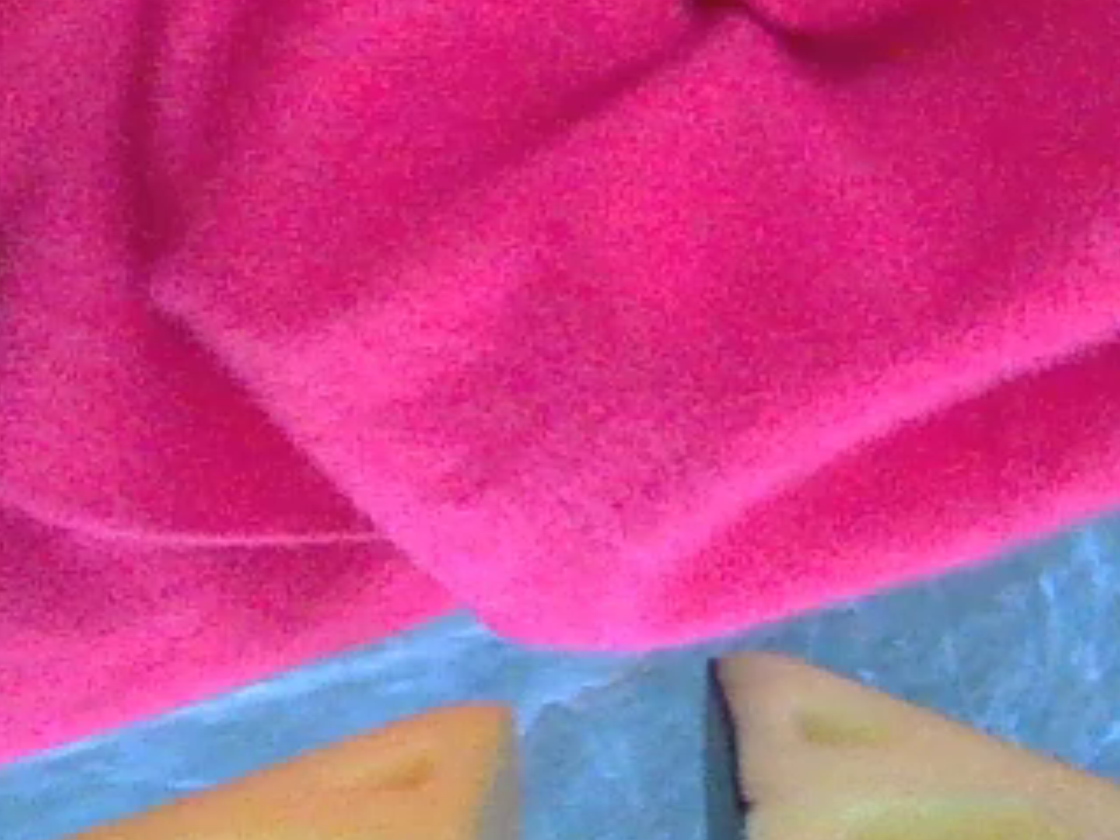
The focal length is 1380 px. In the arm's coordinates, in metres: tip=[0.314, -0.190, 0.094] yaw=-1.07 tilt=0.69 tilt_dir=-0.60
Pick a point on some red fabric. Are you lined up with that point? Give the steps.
Red fabric: at (582, 8)
Spot straight below the gripper: (286, 500)
Error right in the image: about 0.026 m
Error up in the image: about 0.048 m
Image right, in the arm's axes = (cos(yaw), sin(yaw)) = (cos(-1.07), sin(-1.07)) = (0.480, -0.877)
Image up, in the arm's axes = (-sin(yaw), cos(yaw)) = (0.877, 0.480)
Move = error right * image right + error up * image up = 0.026 * (0.480, -0.877) + 0.048 * (0.877, 0.480) = (0.055, 0.000) m
New position = tip + move = (0.314, -0.190) + (0.055, 0.000) = (0.369, -0.190) m
Distance to move = sqrt(0.055^2 + 0.000^2) = 0.055 m
Lined up (within 0.02 m)? 0.055 >= 0.02, so no
